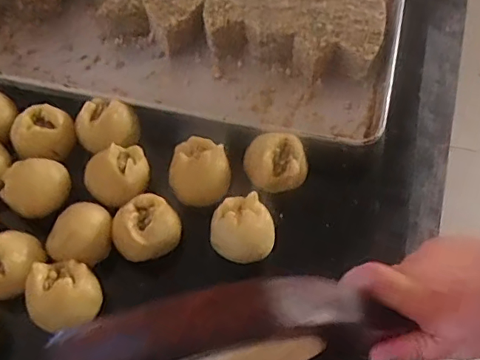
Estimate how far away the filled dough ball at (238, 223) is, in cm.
58.8
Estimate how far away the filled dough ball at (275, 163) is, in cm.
63.9
